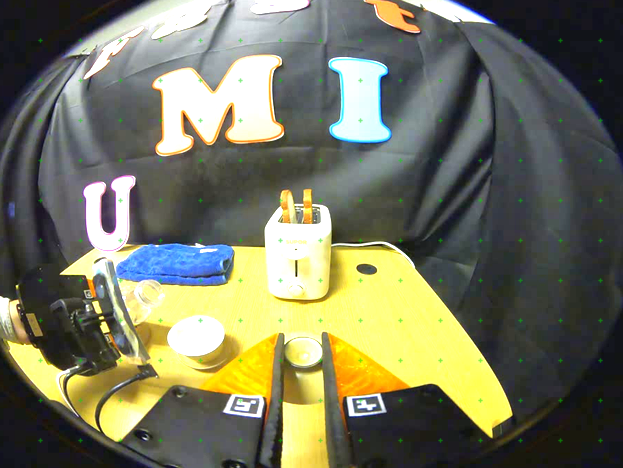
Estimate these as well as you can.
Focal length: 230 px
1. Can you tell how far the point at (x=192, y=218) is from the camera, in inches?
25.9 inches
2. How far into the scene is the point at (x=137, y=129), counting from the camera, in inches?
18.6 inches
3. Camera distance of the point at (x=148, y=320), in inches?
13.1 inches
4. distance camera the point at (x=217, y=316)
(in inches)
15.0 inches
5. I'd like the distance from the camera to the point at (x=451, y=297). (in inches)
25.4 inches
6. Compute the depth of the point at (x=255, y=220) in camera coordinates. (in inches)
26.2 inches
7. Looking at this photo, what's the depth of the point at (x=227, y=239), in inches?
27.3 inches
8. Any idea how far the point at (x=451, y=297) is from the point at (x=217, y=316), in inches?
28.6 inches
